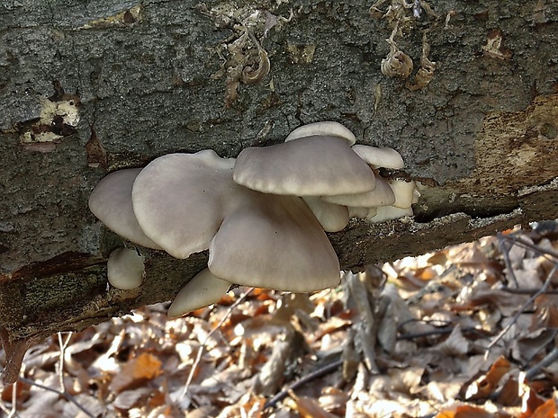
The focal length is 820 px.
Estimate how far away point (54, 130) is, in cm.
52.4
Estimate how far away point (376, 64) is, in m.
0.546
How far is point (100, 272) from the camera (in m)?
0.599
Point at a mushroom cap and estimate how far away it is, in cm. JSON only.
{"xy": [304, 168], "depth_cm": 50.0}
